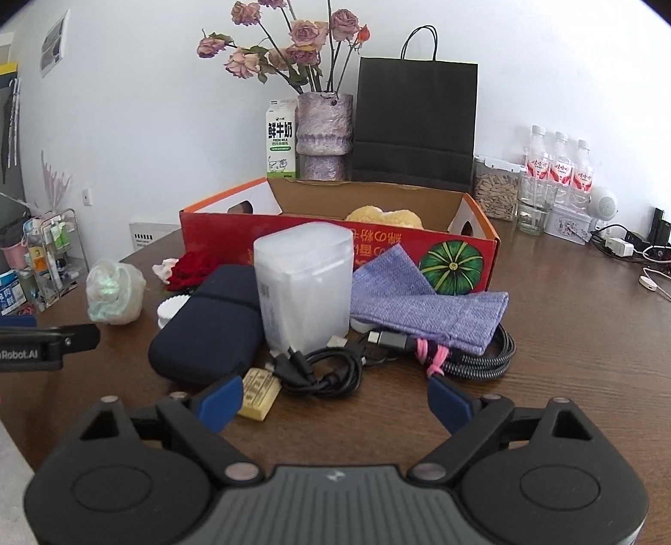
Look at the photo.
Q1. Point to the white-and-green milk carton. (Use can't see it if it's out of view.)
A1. (280, 140)

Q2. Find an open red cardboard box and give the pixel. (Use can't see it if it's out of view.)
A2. (377, 243)

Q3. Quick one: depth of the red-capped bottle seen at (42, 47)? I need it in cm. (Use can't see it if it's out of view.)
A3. can't see it

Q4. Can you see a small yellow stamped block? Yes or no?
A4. yes

